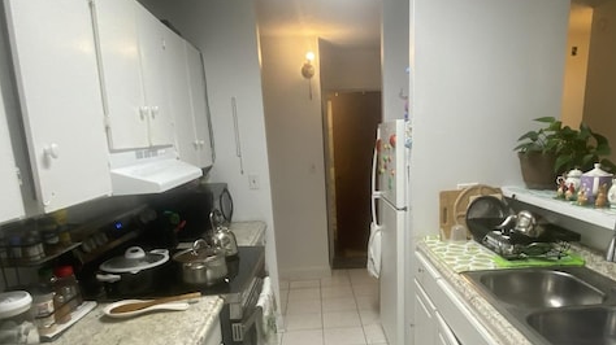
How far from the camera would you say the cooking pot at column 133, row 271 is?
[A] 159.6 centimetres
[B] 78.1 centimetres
[A] 159.6 centimetres
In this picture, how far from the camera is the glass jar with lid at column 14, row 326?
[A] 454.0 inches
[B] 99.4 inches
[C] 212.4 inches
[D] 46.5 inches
[D] 46.5 inches
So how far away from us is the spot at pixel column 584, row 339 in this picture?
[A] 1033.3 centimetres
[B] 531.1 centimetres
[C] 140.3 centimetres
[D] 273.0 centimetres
[C] 140.3 centimetres
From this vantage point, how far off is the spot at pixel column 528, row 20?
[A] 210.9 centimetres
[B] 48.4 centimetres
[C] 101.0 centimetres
[A] 210.9 centimetres
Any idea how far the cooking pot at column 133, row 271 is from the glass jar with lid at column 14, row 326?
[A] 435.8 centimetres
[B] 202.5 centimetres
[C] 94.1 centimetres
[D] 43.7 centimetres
[D] 43.7 centimetres
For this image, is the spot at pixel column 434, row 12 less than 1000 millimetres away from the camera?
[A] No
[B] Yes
[A] No
